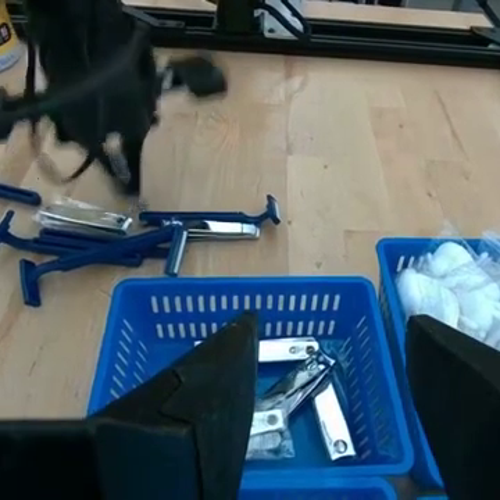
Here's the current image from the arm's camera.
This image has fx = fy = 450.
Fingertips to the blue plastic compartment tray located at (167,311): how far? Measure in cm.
about 18.5 cm
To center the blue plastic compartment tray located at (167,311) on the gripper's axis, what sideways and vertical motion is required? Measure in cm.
8.3 cm left / 7.5 cm down
